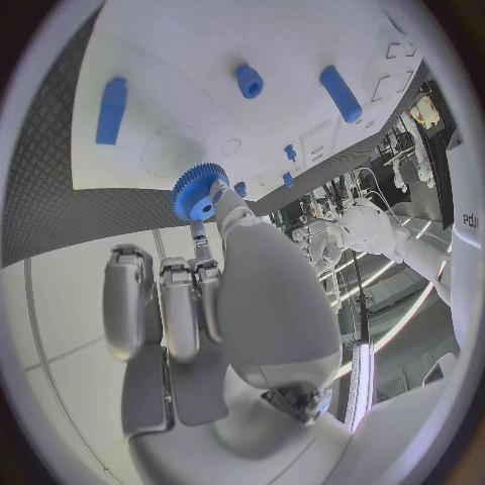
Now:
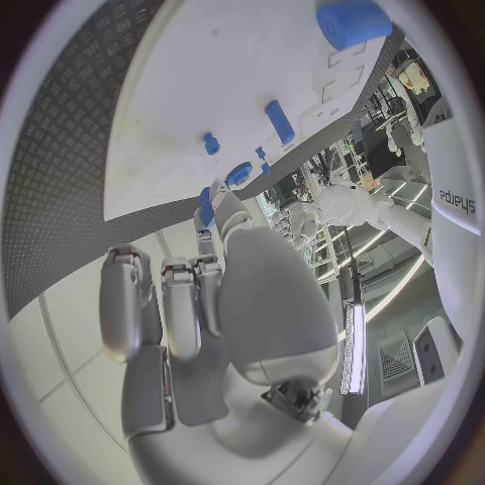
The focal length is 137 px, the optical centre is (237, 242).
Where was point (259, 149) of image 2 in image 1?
[289, 147]
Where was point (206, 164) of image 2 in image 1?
[225, 143]
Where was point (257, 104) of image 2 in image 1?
[314, 63]
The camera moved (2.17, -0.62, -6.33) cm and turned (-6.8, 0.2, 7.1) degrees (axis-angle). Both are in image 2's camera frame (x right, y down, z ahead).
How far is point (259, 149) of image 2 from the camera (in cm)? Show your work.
Match in image 1: (289, 147)
Lens distortion: too large to triangulate
Depth ≈ 22.1 cm
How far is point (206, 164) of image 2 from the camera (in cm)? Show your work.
Match in image 1: (225, 143)
Lens distortion: too large to triangulate
Depth ≈ 18.1 cm
